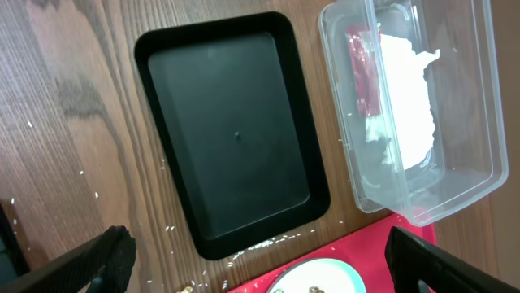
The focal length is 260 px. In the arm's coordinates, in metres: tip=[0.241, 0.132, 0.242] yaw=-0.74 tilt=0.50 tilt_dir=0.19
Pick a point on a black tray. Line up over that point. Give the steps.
Black tray: at (219, 67)
Spot straight below the gripper: (197, 161)
Gap right in the picture ≈ 0.029 m
Gap up in the picture ≈ 0.121 m
Picture right, in the arm's axes = (cos(yaw), sin(yaw)) = (cos(-0.74), sin(-0.74)) = (0.738, -0.674)
Picture up, in the arm's axes = (-sin(yaw), cos(yaw)) = (0.674, 0.738)
Move = gap right * picture right + gap up * picture up = 0.029 * (0.738, -0.674) + 0.121 * (0.674, 0.738) = (0.103, 0.070) m
Target = tip + move = (0.241, 0.132) + (0.103, 0.070) = (0.344, 0.202) m
Length of the move = sqrt(0.103^2 + 0.070^2) = 0.125 m
Already lined up (within 0.02 m)? 0.125 >= 0.02, so no
